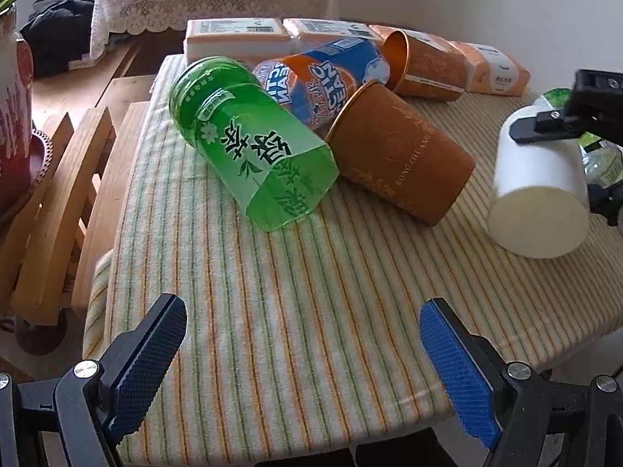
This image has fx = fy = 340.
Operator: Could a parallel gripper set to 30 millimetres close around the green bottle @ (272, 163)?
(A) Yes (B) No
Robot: B
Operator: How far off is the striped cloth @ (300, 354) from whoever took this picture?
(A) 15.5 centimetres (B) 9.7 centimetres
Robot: A
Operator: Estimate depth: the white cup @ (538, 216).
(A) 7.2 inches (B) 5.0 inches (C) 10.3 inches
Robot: A
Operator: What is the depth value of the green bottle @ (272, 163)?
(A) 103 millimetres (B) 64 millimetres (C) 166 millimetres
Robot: C
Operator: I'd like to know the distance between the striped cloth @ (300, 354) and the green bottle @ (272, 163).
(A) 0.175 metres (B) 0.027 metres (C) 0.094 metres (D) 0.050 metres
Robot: C
